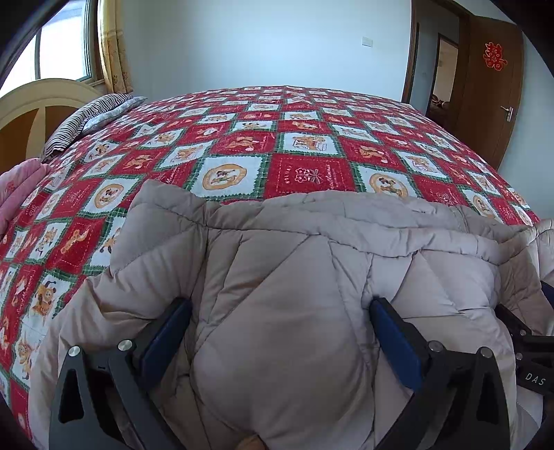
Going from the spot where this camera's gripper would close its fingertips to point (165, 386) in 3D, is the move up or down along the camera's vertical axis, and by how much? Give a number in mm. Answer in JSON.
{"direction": "down", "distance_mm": 30}

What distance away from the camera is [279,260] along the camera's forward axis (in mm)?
101

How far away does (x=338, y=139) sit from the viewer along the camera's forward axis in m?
0.307

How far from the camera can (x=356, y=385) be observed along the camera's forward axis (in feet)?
0.230

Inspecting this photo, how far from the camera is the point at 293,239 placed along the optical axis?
107 millimetres

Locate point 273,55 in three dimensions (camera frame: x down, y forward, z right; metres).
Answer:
(-1.564, 1.328, -0.054)

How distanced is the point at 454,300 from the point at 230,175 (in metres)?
0.237

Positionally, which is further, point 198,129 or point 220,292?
point 198,129

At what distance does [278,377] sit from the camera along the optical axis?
0.226ft

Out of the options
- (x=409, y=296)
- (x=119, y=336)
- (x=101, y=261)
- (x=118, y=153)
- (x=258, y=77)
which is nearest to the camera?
(x=119, y=336)

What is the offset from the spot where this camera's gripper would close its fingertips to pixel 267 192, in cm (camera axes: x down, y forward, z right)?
(-8.0, 7.8, -1.2)

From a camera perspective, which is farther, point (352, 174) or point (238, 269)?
point (352, 174)

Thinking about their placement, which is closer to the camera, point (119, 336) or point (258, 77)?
point (119, 336)

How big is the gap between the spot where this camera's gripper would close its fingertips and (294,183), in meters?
0.127

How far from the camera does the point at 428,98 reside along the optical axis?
2519 millimetres

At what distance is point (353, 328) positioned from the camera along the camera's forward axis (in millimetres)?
89

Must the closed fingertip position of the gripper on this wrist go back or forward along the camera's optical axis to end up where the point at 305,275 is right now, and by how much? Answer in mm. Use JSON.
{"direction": "back", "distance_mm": 37}

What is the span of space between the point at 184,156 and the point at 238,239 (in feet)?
0.814

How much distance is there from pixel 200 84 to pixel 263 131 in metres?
1.835

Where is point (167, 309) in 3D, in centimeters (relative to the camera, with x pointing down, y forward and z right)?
(3.3, 8.5, -5.2)

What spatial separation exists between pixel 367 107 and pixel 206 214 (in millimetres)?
712

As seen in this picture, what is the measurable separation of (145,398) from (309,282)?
0.078 metres

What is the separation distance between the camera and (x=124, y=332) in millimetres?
72

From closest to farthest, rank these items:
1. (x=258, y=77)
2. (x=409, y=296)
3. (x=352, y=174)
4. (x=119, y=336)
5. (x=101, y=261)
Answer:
(x=119, y=336) < (x=409, y=296) < (x=101, y=261) < (x=352, y=174) < (x=258, y=77)

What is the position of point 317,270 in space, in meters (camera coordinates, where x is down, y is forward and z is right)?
(0.015, 0.096, 0.017)

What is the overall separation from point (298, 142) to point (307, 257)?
0.239 meters

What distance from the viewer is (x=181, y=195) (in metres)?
0.114
